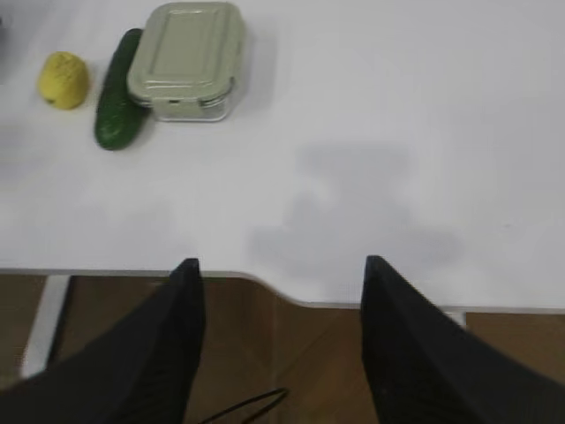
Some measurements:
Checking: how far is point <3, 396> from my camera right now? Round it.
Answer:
Maybe 6 cm.
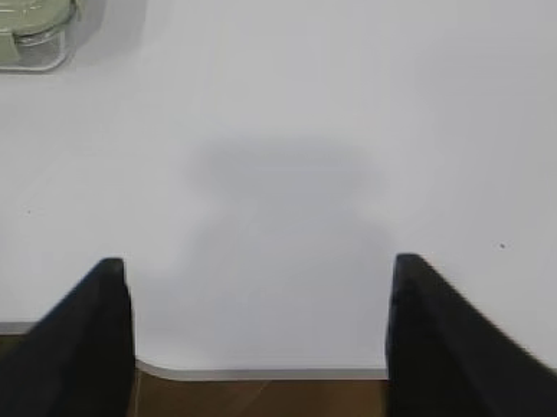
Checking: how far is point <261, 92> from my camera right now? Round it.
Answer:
Maybe 44 cm.
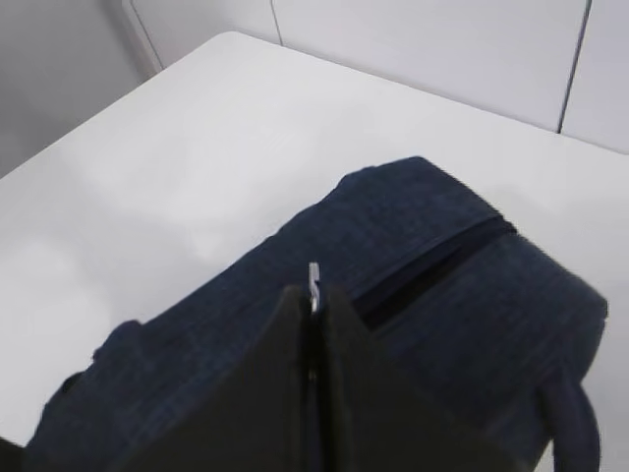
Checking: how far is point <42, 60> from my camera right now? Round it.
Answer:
Maybe 94 cm.
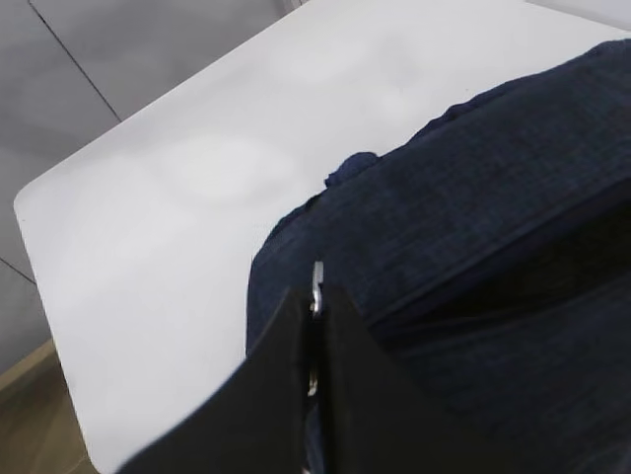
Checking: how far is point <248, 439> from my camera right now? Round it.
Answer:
Maybe 6 cm.
